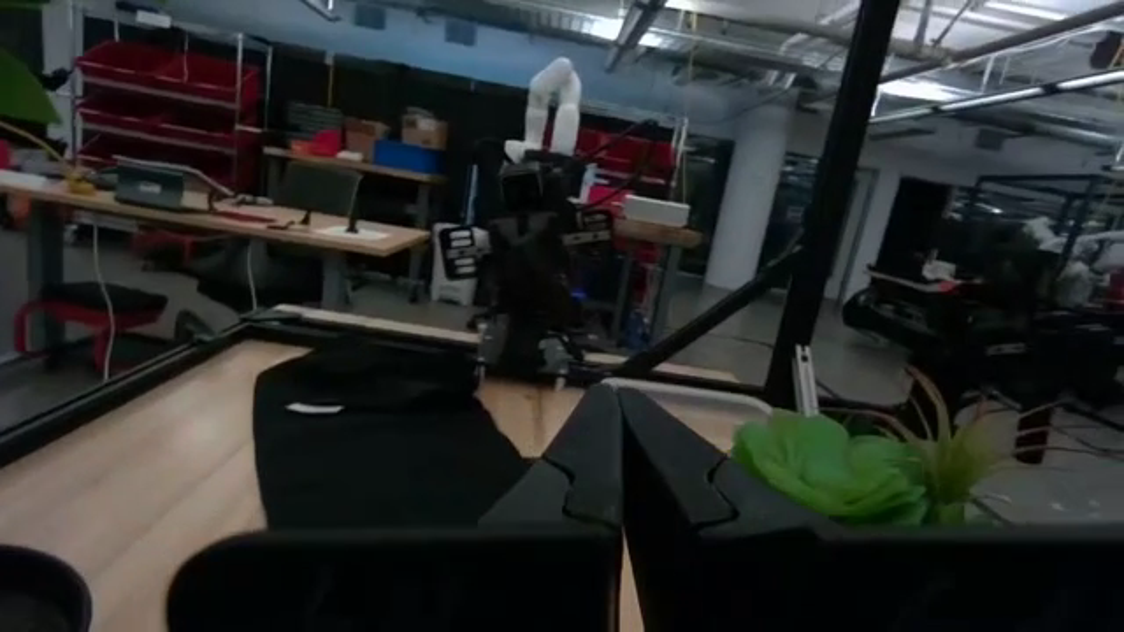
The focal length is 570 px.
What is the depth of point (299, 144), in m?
3.789
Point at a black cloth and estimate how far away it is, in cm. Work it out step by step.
Pixel: (404, 462)
Opposite edges: (255, 434), (501, 434)
Size in pixels = 501 - 255 = 246 px
Physical size ≈ 22.5 cm
Distance = focal length · physical size / size in pixels = 570 · 22.5 / 246 = 52.1 cm
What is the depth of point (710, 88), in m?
4.771
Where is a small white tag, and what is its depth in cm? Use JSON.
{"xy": [306, 409], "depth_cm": 56.1}
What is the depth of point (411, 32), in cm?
428.4
